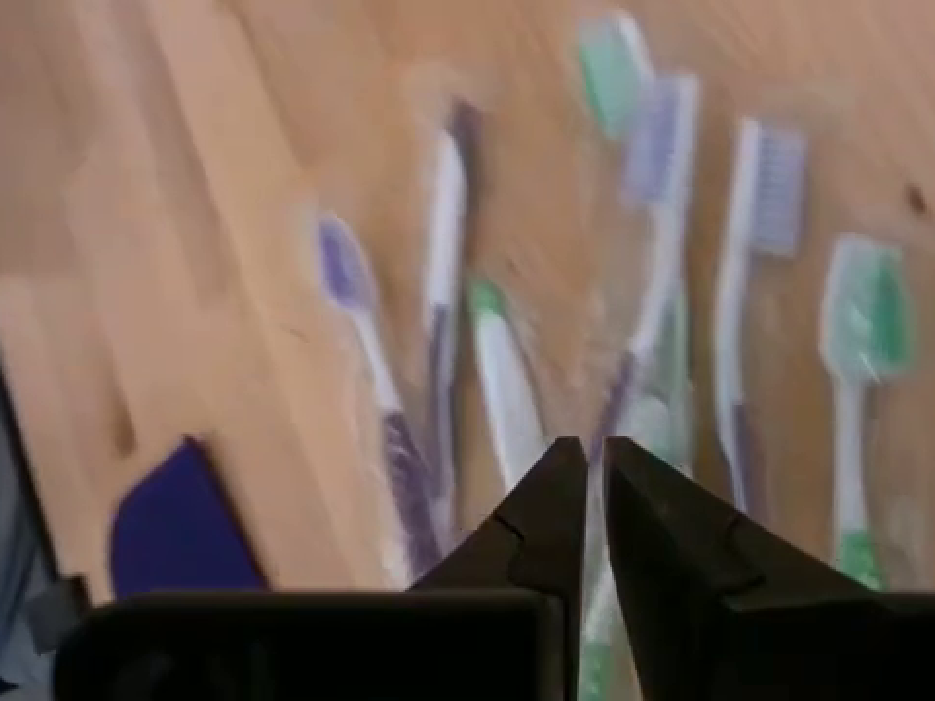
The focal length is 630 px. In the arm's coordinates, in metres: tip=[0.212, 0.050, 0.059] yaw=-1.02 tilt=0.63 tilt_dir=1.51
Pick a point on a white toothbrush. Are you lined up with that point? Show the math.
White toothbrush: pixel (772, 147)
Going straight down, the gripper lands at: (682, 424)
Gap right in the image ≈ 0.021 m
Gap up in the image ≈ 0.065 m
Image right, in the arm's axes = (cos(yaw), sin(yaw)) = (cos(-1.02), sin(-1.02)) = (0.523, -0.852)
Image up, in the arm's axes = (-sin(yaw), cos(yaw)) = (0.852, 0.523)
Move = gap right × image right + gap up × image up = 0.021 × (0.523, -0.852) + 0.065 × (0.852, 0.523) = (0.066, 0.016) m
Target = tip + move = (0.212, 0.050) + (0.066, 0.016) = (0.278, 0.066) m
Length of the move = √(0.066² + 0.016²) = 0.068 m
Lined up (within 0.02 m)? 0.068 ≥ 0.02, so no
